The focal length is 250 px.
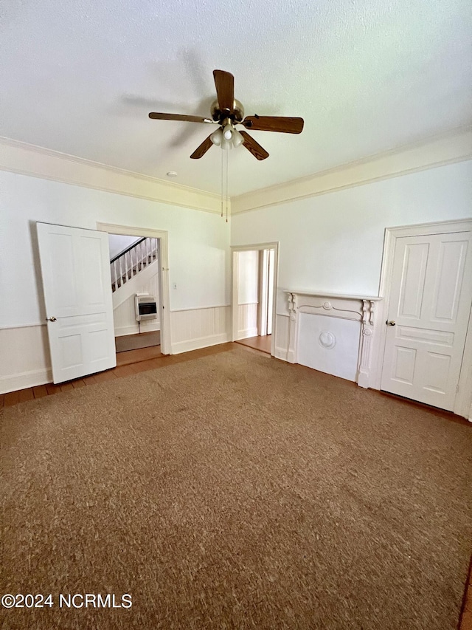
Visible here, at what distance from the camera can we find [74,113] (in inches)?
91.6

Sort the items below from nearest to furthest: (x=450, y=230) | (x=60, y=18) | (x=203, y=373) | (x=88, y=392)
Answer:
(x=60, y=18) < (x=450, y=230) < (x=88, y=392) < (x=203, y=373)

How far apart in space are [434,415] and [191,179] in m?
4.53

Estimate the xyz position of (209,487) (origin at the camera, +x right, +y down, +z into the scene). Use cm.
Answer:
(-19, 124, 179)

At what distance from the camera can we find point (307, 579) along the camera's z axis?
126cm

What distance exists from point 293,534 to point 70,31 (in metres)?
3.33

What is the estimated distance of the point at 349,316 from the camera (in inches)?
138

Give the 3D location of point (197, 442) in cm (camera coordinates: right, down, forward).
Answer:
(-35, 116, 226)

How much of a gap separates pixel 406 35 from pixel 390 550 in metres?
3.06

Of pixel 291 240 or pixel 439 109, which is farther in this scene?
pixel 291 240

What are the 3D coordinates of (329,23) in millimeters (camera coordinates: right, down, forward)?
(553, -1727, 1476)

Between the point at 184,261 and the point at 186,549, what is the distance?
158 inches

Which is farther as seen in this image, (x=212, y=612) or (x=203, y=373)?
(x=203, y=373)

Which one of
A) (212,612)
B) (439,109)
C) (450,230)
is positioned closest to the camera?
(212,612)

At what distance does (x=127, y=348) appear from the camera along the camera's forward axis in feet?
16.3

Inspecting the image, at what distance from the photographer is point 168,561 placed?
4.37ft

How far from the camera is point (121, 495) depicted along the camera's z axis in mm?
1714

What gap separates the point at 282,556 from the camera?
136cm

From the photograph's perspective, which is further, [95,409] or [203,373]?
[203,373]

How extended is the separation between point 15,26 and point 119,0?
704mm

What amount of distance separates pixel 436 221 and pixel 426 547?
2908mm

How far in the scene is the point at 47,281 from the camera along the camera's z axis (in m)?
3.15

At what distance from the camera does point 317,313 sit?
153 inches
